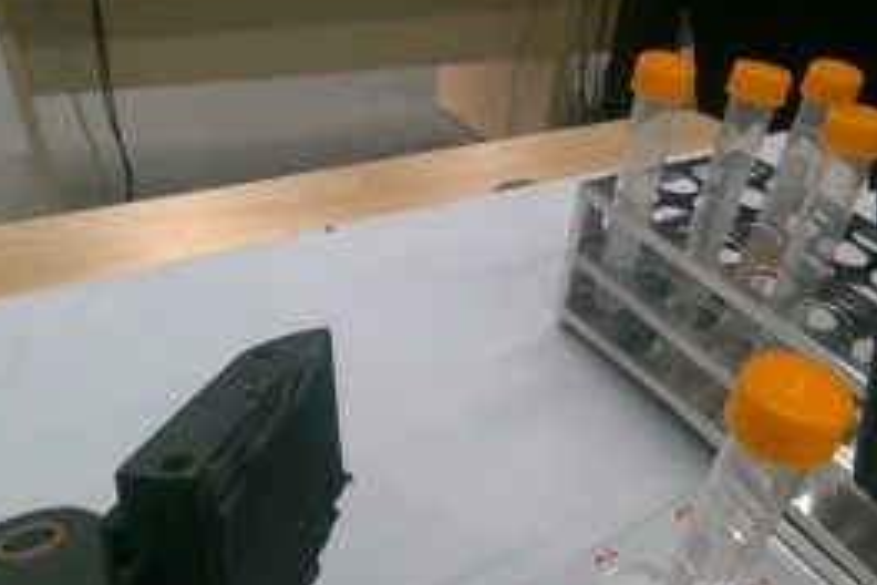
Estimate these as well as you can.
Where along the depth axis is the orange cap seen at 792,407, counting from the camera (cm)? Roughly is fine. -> approx. 13 cm
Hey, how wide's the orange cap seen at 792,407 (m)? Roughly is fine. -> approx. 0.02 m
